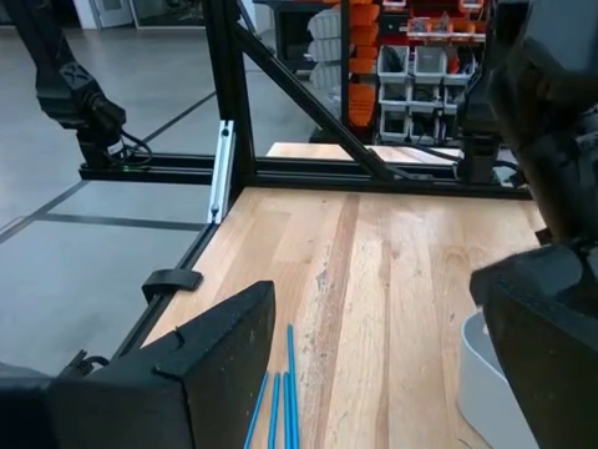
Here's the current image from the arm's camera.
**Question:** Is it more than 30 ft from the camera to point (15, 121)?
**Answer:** No

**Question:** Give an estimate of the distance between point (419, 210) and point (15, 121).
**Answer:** 14.3 ft

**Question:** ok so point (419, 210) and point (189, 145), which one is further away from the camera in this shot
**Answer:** Point (189, 145)

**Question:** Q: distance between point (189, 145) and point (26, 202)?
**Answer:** 3.5 ft

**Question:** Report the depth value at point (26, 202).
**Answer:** 8.4 ft

